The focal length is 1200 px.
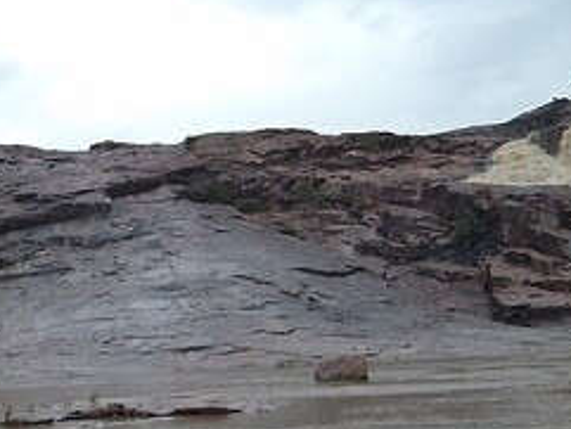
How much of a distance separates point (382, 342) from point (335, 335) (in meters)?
1.67

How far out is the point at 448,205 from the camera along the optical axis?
184 feet

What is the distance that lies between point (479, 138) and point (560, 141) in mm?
4508

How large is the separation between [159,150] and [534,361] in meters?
30.1

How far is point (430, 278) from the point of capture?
53133mm

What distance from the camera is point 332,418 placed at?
1946 cm

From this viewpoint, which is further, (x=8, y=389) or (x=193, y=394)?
(x=8, y=389)

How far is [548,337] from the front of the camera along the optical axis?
4542 cm

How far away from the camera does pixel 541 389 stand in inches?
950

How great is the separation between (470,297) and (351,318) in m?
7.04

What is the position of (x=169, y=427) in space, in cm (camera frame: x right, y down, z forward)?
(-182, 335, 1891)

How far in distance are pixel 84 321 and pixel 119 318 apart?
1.34 meters

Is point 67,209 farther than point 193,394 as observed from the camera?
Yes

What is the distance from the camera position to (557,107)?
73021mm

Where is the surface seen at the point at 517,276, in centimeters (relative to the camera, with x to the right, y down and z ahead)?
(909, 245, 5057)

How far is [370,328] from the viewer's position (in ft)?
151

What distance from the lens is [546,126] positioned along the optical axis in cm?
7075

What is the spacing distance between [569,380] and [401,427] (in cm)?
981

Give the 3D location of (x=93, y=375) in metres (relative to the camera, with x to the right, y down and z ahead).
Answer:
(-5.82, 4.93, 36.35)

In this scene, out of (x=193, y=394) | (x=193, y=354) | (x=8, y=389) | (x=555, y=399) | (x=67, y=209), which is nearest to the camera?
(x=555, y=399)

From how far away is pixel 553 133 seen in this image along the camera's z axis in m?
61.4

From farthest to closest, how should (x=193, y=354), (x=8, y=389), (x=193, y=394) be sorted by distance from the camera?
1. (x=193, y=354)
2. (x=8, y=389)
3. (x=193, y=394)
